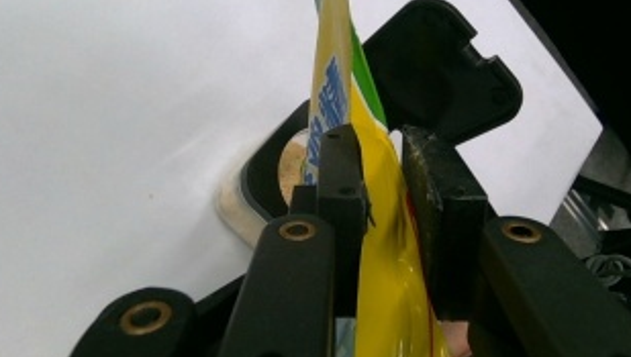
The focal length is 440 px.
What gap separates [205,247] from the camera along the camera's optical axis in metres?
0.282

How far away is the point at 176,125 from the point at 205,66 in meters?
0.047

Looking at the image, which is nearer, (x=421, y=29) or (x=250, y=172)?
(x=421, y=29)

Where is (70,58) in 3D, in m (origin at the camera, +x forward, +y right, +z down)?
(0.271, -0.148, -0.073)

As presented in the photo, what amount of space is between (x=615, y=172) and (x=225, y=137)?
4.815ft

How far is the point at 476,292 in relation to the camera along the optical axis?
0.080 metres

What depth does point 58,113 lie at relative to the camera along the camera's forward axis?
263mm

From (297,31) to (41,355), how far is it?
0.855ft

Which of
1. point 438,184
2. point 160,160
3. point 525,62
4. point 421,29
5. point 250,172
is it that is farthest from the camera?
point 525,62

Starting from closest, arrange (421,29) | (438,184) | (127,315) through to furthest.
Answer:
1. (127,315)
2. (438,184)
3. (421,29)

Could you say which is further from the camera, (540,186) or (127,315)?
(540,186)

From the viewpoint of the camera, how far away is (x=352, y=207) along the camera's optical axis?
0.081 metres

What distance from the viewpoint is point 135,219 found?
269 millimetres

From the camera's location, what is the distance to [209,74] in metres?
0.303

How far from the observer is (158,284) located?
0.269 meters

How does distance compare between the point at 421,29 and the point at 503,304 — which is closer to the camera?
the point at 503,304

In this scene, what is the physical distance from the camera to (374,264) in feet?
0.311

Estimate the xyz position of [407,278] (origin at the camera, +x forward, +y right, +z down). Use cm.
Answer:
(9.5, 2.0, 2.1)

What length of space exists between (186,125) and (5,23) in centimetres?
11.5

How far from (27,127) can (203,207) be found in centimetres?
10.7

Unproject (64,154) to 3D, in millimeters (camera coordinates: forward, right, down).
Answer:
(260, -144, -14)

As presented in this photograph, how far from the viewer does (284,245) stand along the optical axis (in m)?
0.072

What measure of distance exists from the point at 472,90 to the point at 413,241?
131 mm
